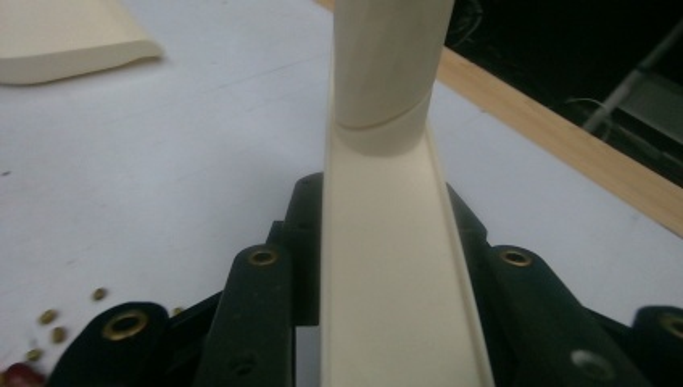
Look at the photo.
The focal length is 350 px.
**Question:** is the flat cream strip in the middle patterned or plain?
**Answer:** it's plain, with no pattern on it.

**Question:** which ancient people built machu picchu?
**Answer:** the inca built machu picchu.

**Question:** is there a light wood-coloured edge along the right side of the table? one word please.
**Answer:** yes

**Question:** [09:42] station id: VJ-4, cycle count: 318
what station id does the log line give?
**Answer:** the station id is VJ-4.

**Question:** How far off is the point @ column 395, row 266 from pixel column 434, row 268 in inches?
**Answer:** 0.3 inches

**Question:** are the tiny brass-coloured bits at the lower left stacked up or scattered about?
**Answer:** they're scattered about on the white surface.

